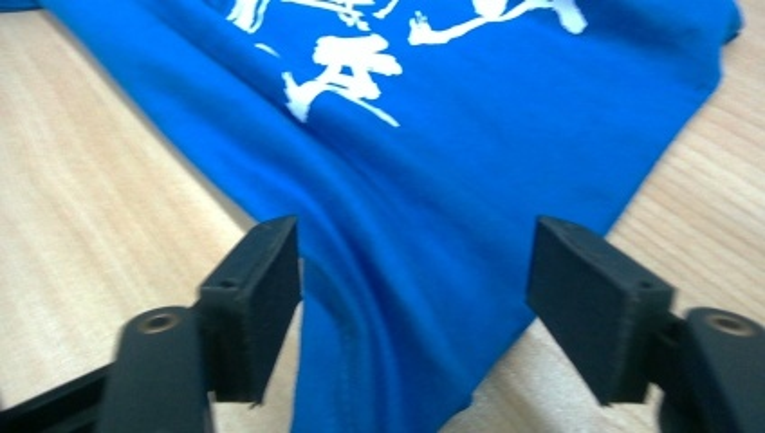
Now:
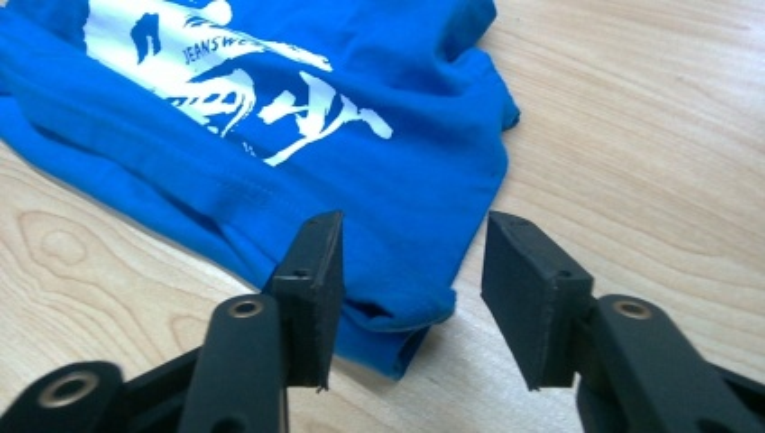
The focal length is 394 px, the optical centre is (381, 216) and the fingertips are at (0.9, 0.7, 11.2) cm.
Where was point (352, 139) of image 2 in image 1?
[532, 30]
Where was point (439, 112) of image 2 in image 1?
[654, 7]
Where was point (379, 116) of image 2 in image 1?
[576, 5]
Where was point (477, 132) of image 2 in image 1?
[694, 36]
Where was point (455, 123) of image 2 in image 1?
[670, 22]
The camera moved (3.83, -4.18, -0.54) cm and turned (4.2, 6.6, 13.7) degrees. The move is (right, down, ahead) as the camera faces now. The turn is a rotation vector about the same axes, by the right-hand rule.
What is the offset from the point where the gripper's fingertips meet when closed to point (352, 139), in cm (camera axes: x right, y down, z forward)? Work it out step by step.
Same point in image 1: (532, 30)
Lens distortion: small
Without the rotation = (532, 30) rotated by (-4.2, -6.6, -13.7) degrees = (437, 46)
Shift in y = 46 - 139 = -93 px
Pixels from centre = 46 - 216 = -170 px
Depth = (focal length * move down - pixels from centre * move ahead) / shift = (394 * (-4.18) - (-170) * (-0.54)) / (-93) = (-1646.92 - 91.8) / (-93) = -1738.72 / (-93) = 18.7 cm
Right of the camera = (x - centre x) * depth / focal length = (352 - 381) * 18.7 / 394 = -1.4 cm
Down from the camera = (y - centre y) * depth / focal length = (139 - 216) * 18.7 / 394 = -3.7 cm
From the fingertips = (right, down, depth) - fingertips = (-1.4, -3.7, 18.7) - (0.9, 0.7, 11.2) = (-2.3, -4.4, 7.5) cm
If I closed now, would that point be between the fingertips? no
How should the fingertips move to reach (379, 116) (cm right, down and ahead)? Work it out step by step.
Same point in image 1: (576, 5)
Lens distortion: small
Without the rotation = (576, 5) rotated by (-4.2, -6.6, -13.7) degrees = (470, 17)
Shift in y = 17 - 116 = -99 px
Pixels from centre = 17 - 216 = -199 px
Depth = (focal length * move down - pixels from centre * move ahead) / shift = (394 * (-4.18) - (-199) * (-0.54)) / (-99) = (-1646.92 - 107.46) / (-99) = -1754.38 / (-99) = 17.7 cm
Right of the camera = (x - centre x) * depth / focal length = (379 - 381) * 17.7 / 394 = -0.1 cm
Down from the camera = (y - centre y) * depth / focal length = (116 - 216) * 17.7 / 394 = -4.5 cm
From the fingertips = (right, down, depth) - fingertips = (-0.1, -4.5, 17.7) - (0.9, 0.7, 11.2) = (-1.0, -5.2, 6.5) cm
If I closed now, would that point be between the fingertips? no
